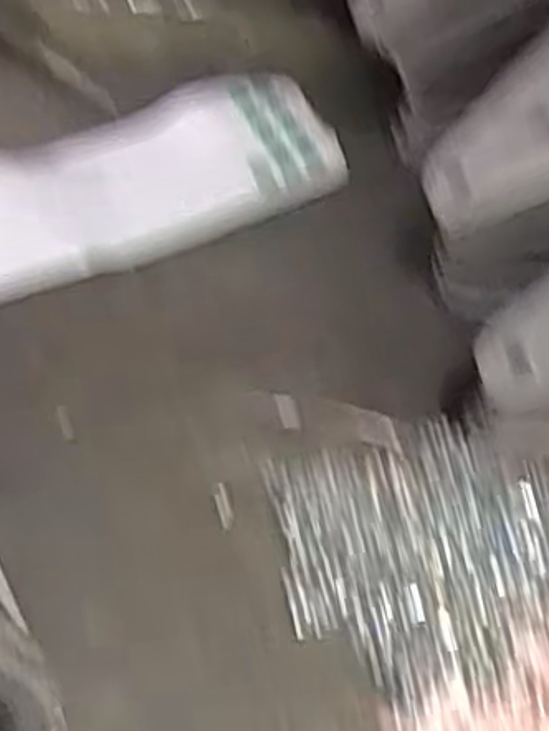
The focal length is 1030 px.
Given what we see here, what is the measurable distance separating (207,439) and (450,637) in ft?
0.39

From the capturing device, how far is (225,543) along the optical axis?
38.8 cm

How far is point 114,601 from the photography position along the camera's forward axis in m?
0.37

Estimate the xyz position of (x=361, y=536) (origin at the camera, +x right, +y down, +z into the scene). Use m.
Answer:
(0.033, 0.066, 0.393)

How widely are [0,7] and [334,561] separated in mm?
297

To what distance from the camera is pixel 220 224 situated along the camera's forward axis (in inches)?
17.96

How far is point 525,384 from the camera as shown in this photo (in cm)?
37.6

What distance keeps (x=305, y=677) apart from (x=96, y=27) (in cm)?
33.6

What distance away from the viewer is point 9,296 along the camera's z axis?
412 millimetres

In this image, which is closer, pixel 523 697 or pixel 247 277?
pixel 523 697

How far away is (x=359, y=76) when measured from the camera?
1.728ft

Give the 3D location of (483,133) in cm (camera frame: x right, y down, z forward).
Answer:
(7.8, -8.7, 39.7)

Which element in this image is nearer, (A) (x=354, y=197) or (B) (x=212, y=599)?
(B) (x=212, y=599)

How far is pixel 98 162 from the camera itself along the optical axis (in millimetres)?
453

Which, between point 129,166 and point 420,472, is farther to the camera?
point 129,166

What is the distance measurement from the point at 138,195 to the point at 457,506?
18.8cm

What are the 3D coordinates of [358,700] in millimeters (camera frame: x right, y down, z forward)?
(30, 121, 365)

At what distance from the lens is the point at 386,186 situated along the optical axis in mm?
479

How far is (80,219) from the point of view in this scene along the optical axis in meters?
0.43

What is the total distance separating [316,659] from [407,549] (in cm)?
5.5
